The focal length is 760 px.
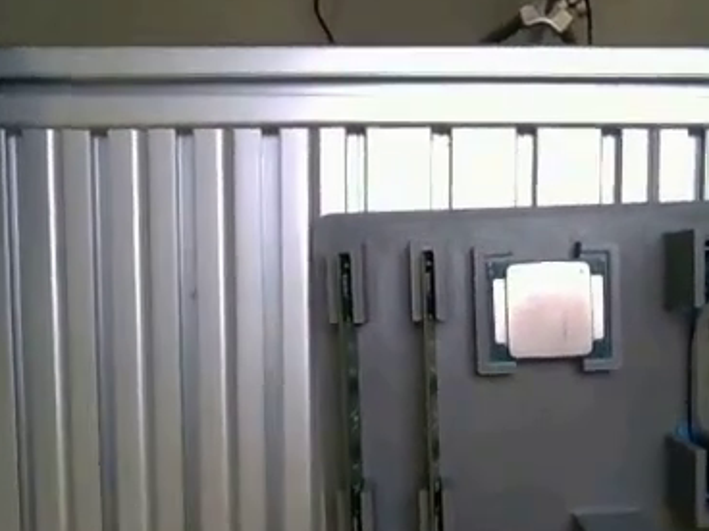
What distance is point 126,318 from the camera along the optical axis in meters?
0.368

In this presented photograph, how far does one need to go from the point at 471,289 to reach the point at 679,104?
13.1 cm

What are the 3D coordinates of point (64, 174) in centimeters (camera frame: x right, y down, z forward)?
(-13.7, -4.2, 37.4)

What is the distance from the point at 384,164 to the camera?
1.188ft

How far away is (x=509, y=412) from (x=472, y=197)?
4.02 inches

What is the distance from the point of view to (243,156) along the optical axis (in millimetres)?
368

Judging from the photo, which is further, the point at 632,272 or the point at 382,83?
the point at 382,83

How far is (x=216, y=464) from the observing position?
14.26 inches

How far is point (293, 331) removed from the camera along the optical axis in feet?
1.188

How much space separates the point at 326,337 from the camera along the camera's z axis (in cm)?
35.9

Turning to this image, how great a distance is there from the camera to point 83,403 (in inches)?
14.49

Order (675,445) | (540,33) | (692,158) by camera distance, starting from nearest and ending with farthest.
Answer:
(675,445), (692,158), (540,33)

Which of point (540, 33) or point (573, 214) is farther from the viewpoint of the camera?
point (540, 33)

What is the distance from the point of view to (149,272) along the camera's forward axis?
0.371 m

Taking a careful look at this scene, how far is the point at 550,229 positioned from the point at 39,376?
25.2cm

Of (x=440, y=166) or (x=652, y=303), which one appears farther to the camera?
(x=440, y=166)

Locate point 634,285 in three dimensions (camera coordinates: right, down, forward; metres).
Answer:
(0.129, 0.009, 0.342)

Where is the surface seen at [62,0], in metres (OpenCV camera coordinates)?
(-0.457, -0.413, 1.272)

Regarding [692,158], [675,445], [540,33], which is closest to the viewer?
[675,445]

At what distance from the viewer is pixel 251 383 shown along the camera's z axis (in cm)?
36.3

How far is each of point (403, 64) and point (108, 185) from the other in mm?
150

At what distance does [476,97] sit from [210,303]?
158 millimetres

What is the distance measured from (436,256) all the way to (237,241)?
98 millimetres
